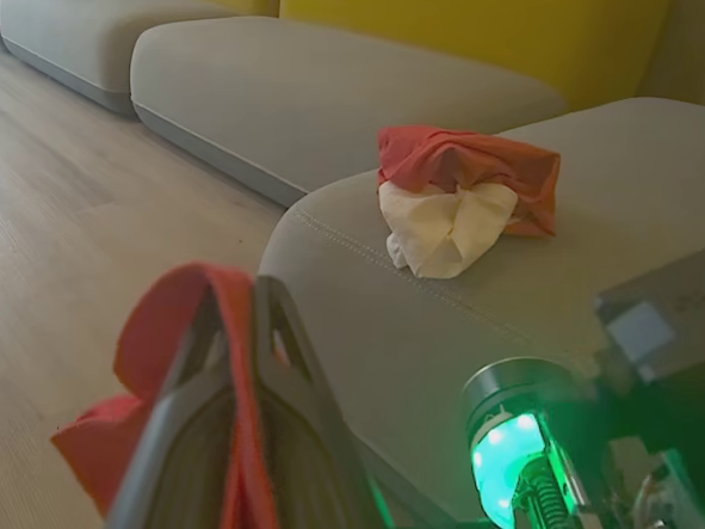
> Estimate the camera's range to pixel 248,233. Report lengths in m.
Roughly 1.332 m.
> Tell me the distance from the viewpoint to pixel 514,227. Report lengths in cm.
Roughly 64.2 cm.
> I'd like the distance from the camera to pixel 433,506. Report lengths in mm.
Roughly 682 mm.
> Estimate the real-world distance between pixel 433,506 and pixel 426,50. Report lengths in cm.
Roughly 120.5 cm.
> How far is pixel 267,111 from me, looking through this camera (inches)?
Roughly 51.4 in.
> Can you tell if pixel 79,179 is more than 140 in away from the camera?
No.
